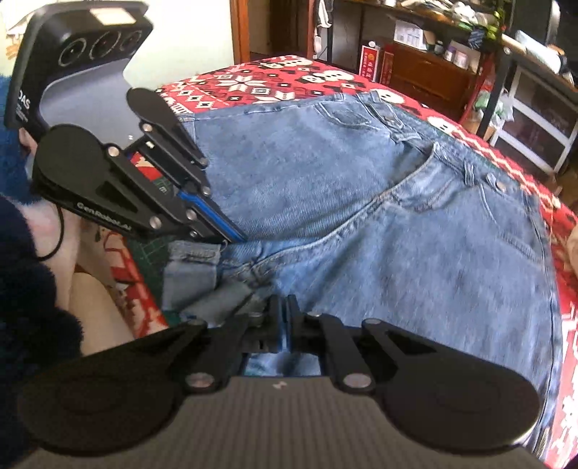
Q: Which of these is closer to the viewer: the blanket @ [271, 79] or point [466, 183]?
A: Point [466, 183].
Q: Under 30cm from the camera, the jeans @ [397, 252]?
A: Yep.
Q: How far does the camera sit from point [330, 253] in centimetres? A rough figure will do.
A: About 19cm.
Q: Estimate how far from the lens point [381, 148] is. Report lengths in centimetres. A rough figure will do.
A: About 29cm.
